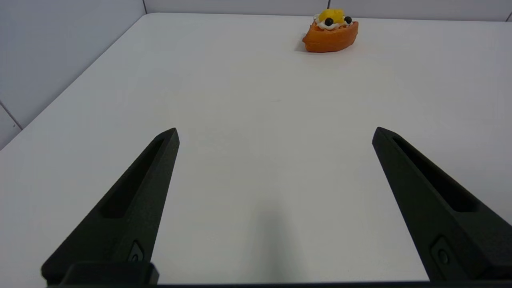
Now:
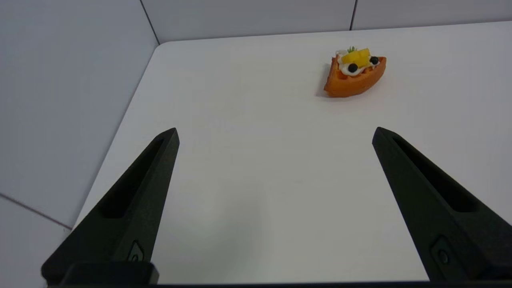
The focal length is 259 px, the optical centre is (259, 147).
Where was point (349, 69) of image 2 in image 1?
[326, 23]
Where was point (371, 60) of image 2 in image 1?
[345, 19]
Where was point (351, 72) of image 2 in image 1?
[327, 26]
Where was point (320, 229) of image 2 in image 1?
[297, 133]
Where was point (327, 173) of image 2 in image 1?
[304, 97]
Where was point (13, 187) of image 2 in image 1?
out of view
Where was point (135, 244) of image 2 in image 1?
on the gripper
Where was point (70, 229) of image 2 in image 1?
[21, 130]
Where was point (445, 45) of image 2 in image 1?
[408, 29]
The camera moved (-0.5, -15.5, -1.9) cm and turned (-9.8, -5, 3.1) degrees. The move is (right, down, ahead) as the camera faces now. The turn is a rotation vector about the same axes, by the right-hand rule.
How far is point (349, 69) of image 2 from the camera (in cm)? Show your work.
Match in image 1: (326, 23)
Lens distortion: small
Without the rotation = (326, 23) rotated by (9.8, 5, -3.1) degrees = (351, -46)
Shift in y = -46 − 69 = -115 px
Pixels from centre = -46 − 147 = -193 px
Depth = (focal length × move down − pixels from centre × move ahead) / shift = (259 × (-15.5) − (-193) × (-1.9)) / (-115) = (-4014.5 − 366.7) / (-115) = -4381.2 / (-115) = 38.1 cm
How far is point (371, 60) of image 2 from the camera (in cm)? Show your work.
Match in image 1: (345, 19)
Lens distortion: small
Without the rotation = (345, 19) rotated by (9.8, 5, -3.1) degrees = (373, -54)
Shift in y = -54 − 60 = -114 px
Pixels from centre = -54 − 147 = -201 px
Depth = (focal length × move down − pixels from centre × move ahead) / shift = (259 × (-15.5) − (-201) × (-1.9)) / (-114) = (-4014.5 − 381.9) / (-114) = -4396.4 / (-114) = 38.6 cm
